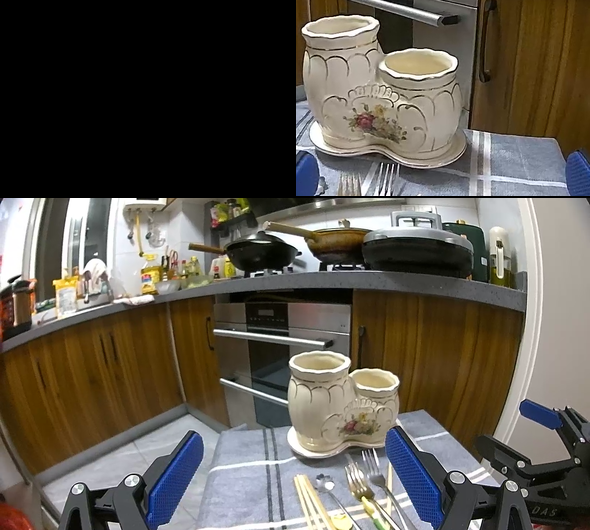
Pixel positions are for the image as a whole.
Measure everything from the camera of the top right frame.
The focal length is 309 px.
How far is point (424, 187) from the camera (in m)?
0.304
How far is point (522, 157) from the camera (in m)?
0.351
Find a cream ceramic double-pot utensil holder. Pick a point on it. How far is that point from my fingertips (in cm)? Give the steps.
Where the fingertips would meet: pixel (442, 154), depth ≈ 12.9 cm
Cream ceramic double-pot utensil holder: pixel (381, 97), depth ≈ 29.4 cm
Forward = object depth - fingertip depth = 29.4 - 12.9 = 16.5 cm
Right of the fingertips ≈ -5.8 cm
Down from the fingertips ≈ -1.0 cm
Distance = √(forward² + right² + down²) = √(16.5² + (-5.8)² + (-1.0)²) = 17.5 cm
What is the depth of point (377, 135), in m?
0.319
